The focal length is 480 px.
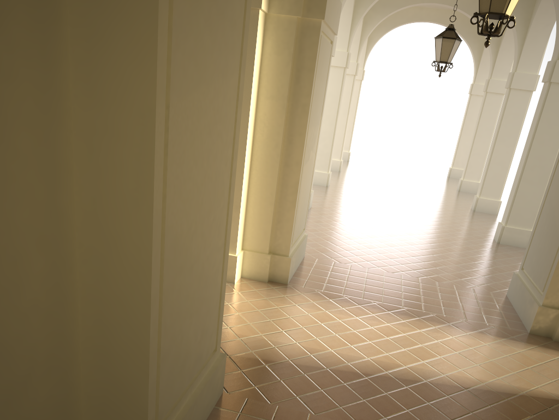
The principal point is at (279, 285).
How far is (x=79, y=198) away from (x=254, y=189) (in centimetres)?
446

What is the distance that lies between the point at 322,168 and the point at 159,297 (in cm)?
1343

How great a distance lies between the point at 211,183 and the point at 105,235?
3.01ft

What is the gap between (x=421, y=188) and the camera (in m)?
17.8

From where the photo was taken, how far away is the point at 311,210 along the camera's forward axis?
12.2 m

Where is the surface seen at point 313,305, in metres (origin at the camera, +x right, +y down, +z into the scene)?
(0.47, 0.27, 6.66)

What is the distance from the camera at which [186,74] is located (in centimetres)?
252

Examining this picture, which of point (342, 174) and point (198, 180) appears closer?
point (198, 180)

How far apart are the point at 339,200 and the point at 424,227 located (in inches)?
108

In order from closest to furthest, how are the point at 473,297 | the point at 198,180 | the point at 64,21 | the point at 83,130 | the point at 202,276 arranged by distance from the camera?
the point at 64,21 < the point at 83,130 < the point at 198,180 < the point at 202,276 < the point at 473,297

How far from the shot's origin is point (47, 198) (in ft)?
7.64

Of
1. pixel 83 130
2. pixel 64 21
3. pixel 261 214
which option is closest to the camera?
pixel 64 21

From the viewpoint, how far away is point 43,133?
2213 mm

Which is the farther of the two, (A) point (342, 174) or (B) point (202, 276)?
(A) point (342, 174)

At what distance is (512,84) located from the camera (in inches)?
531

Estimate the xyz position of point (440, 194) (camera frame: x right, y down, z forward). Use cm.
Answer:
(573, -324, 1699)

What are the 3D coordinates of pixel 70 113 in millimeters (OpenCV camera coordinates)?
(-1036, -854, 2366)

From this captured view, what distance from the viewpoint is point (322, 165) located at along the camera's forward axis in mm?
15474

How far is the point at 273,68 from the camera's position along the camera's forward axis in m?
6.22

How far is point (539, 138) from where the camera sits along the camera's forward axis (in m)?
10.5

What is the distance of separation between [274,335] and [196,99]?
11.3 ft

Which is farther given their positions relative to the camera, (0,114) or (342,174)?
(342,174)

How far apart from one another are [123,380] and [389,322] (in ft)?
14.2
